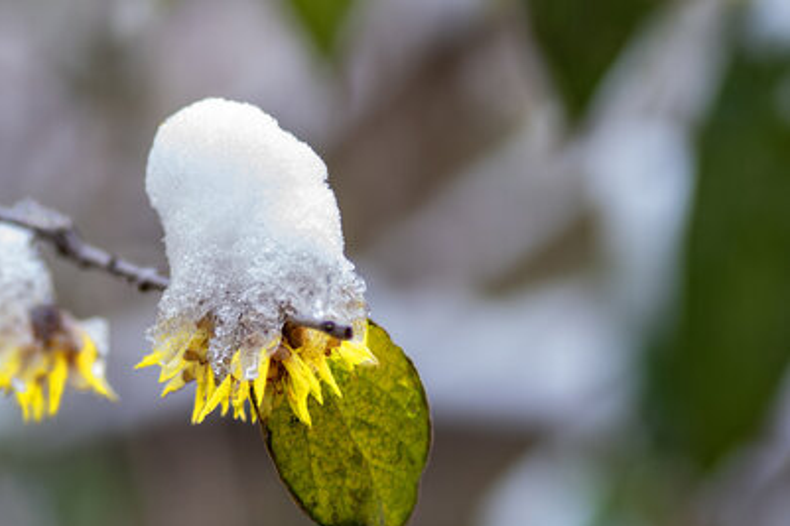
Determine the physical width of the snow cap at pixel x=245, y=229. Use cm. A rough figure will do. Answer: ~4 centimeters
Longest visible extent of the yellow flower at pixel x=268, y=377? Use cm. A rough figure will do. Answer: ~3 centimeters
